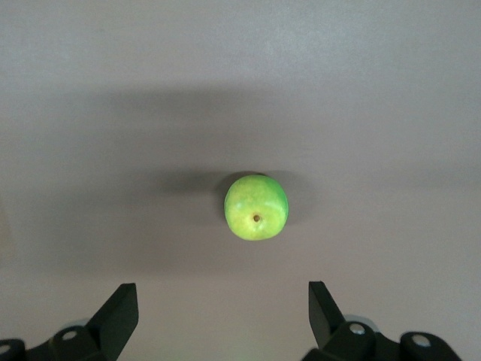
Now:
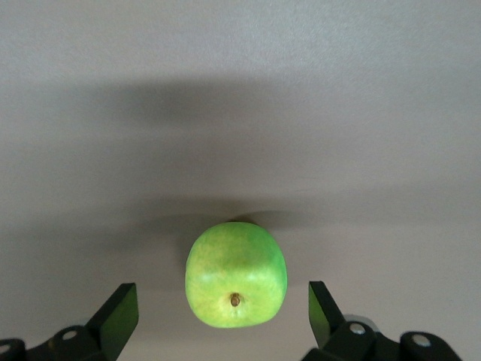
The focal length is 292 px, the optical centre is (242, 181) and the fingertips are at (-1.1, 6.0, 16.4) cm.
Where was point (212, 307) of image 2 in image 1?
[243, 221]
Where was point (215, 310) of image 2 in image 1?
[244, 223]
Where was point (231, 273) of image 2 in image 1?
[256, 199]
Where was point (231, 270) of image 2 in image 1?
[255, 198]
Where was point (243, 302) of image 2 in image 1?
[261, 220]
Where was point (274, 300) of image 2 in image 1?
[280, 218]
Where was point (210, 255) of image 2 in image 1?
[242, 190]
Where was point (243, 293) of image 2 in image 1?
[261, 213]
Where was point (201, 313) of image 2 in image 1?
[235, 225]
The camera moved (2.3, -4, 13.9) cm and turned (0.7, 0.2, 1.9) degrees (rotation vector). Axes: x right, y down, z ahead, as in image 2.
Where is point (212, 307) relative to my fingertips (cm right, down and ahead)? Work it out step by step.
Same point in image 1: (243, 221)
Lens distortion: small
With the camera's turn undone = (243, 221) rotated by (-0.7, -0.2, -1.9) degrees = (243, 225)
Disparity in y = 225 - 307 = -82 px
Pixels from centre = 225 - 181 = 44 px
Depth = (focal length * move down - pixels from centre * move ahead) / disparity = (292 * (-4) - 44 * 13.9) / (-82) = (-1168 - 611.6) / (-82) = -1779.6 / (-82) = 21.7 cm
Right of the camera = (x - centre x) * depth / focal length = (212 - 242) * 21.7 / 292 = -2.2 cm
Down from the camera = (y - centre y) * depth / focal length = (307 - 181) * 21.7 / 292 = 9.4 cm
Offset = (right, down, depth) - fingertips = (-2.2, 9.4, 21.7) - (-1.1, 6.0, 16.4) = (-1.1, 3.4, 5.3) cm
Between the fingers? no
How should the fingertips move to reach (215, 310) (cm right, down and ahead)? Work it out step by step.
Same point in image 1: (244, 223)
Lens distortion: small
With the camera's turn undone = (244, 223) rotated by (-0.7, -0.2, -1.9) degrees = (244, 227)
Disparity in y = 227 - 310 = -83 px
Pixels from centre = 227 - 181 = 46 px
Depth = (focal length * move down - pixels from centre * move ahead) / disparity = (292 * (-4) - 46 * 13.9) / (-83) = (-1168 - 639.4) / (-83) = -1807.4 / (-83) = 21.8 cm
Right of the camera = (x - centre x) * depth / focal length = (215 - 242) * 21.8 / 292 = -2.0 cm
Down from the camera = (y - centre y) * depth / focal length = (310 - 181) * 21.8 / 292 = 9.6 cm
Offset = (right, down, depth) - fingertips = (-2.0, 9.6, 21.8) - (-1.1, 6.0, 16.4) = (-0.9, 3.6, 5.4) cm
Between the fingers? no
